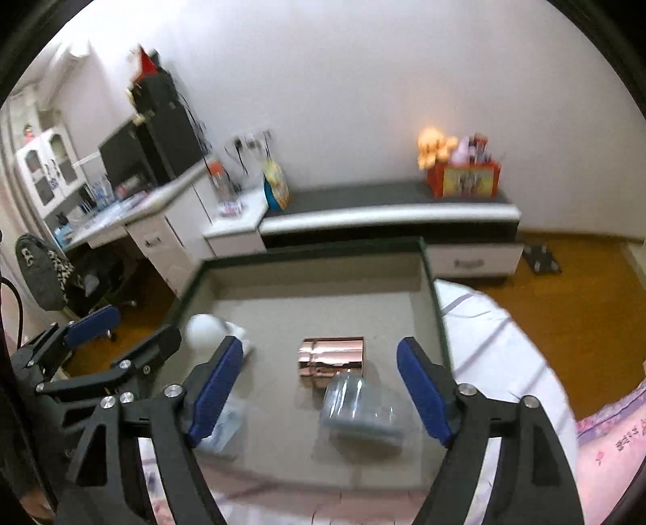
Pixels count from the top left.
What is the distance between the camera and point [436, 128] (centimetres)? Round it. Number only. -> 90
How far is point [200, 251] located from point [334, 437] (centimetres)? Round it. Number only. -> 109
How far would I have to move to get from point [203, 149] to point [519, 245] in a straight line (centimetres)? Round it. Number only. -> 160
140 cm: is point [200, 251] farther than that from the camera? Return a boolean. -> False
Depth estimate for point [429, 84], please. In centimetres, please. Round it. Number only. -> 75
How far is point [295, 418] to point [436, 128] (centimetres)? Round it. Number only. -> 121
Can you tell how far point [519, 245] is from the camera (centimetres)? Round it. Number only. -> 83
